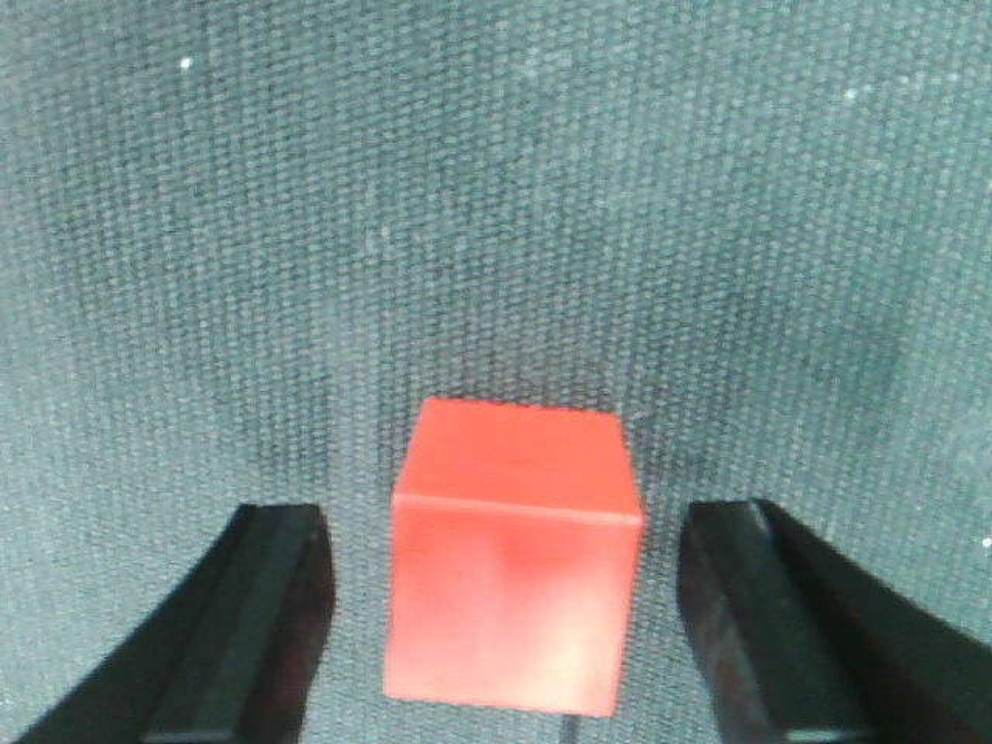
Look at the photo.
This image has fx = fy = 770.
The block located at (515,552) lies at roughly four inches from the camera.
